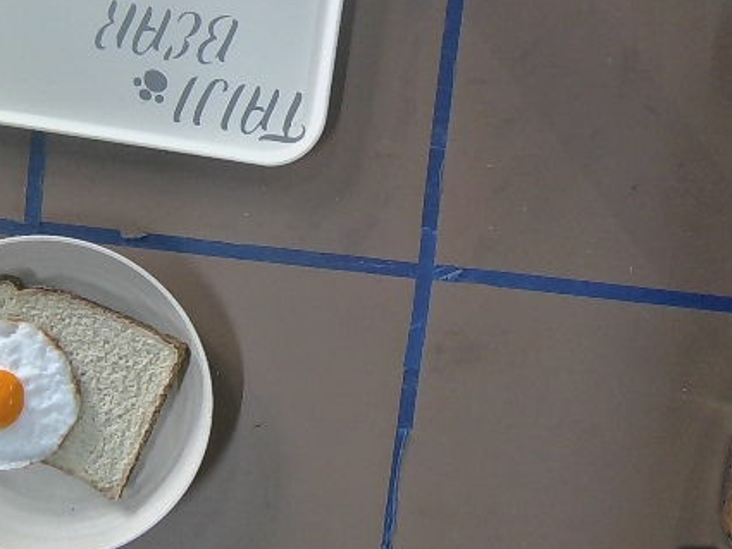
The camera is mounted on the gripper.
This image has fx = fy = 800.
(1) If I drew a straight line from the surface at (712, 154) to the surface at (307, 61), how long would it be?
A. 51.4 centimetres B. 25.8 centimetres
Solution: B. 25.8 centimetres
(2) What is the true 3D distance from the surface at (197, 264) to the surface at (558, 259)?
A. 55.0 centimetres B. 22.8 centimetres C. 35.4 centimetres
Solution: B. 22.8 centimetres
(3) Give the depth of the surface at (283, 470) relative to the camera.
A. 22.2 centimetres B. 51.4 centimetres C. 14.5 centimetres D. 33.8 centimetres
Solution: B. 51.4 centimetres
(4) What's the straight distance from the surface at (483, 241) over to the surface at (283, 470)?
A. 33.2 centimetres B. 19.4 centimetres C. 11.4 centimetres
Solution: B. 19.4 centimetres
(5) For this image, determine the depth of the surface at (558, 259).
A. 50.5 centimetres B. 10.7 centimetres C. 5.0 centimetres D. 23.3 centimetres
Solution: A. 50.5 centimetres
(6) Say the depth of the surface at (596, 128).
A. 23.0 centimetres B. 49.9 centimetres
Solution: B. 49.9 centimetres
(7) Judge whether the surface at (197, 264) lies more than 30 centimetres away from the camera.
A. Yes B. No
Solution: A. Yes
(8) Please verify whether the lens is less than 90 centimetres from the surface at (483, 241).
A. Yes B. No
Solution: A. Yes
